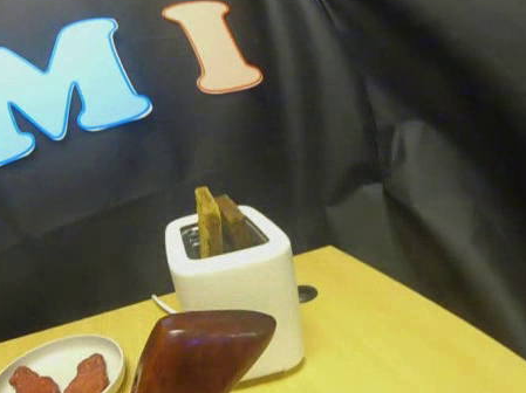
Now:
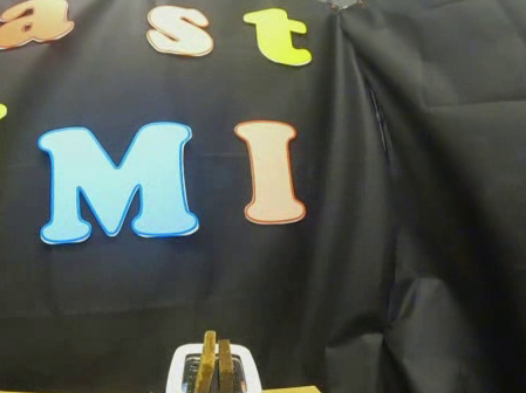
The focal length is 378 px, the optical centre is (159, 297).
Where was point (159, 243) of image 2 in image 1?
[115, 133]
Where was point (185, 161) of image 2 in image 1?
[118, 50]
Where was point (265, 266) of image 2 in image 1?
[236, 135]
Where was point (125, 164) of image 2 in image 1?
[53, 67]
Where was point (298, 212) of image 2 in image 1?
[254, 76]
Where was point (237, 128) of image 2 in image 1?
[164, 12]
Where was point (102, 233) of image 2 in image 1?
[48, 139]
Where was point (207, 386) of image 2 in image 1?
[218, 245]
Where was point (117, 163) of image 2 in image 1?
[44, 68]
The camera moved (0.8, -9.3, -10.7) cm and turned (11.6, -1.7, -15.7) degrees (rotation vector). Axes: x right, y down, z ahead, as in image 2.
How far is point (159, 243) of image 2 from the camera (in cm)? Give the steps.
In image 1: (115, 133)
Lens distortion: too large to triangulate
Depth by eye ≈ 89.5 cm
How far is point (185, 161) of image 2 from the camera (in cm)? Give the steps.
In image 1: (118, 50)
Lens distortion: too large to triangulate
Depth by eye ≈ 87.8 cm
